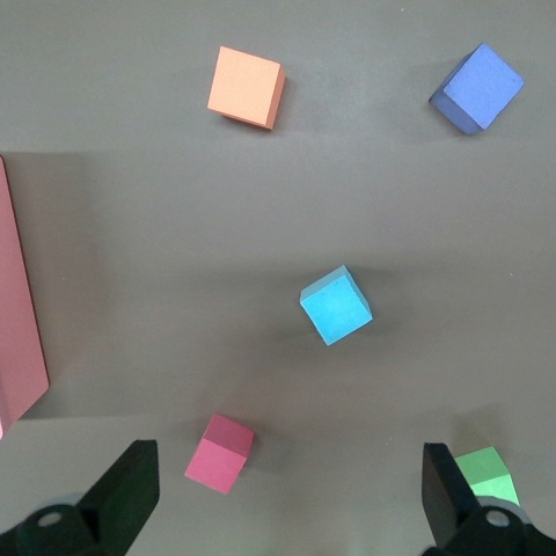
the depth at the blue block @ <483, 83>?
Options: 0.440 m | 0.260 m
0.440 m
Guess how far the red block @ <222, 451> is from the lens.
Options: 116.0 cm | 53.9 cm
53.9 cm
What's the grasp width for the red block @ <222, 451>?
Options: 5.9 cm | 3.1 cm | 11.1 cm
5.9 cm
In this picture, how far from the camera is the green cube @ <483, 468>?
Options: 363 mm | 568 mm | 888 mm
568 mm
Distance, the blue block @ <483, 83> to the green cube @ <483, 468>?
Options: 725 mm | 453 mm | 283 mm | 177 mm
453 mm
